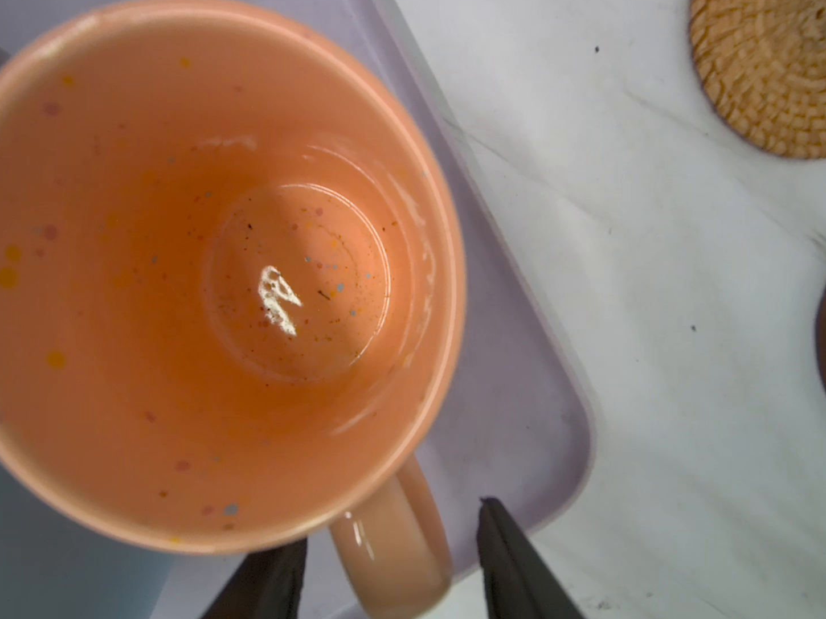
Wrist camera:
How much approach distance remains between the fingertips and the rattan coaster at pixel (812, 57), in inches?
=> ~5.1 inches.
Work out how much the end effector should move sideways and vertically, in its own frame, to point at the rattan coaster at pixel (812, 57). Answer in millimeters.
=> Right: 178 millimeters; up: 105 millimeters.
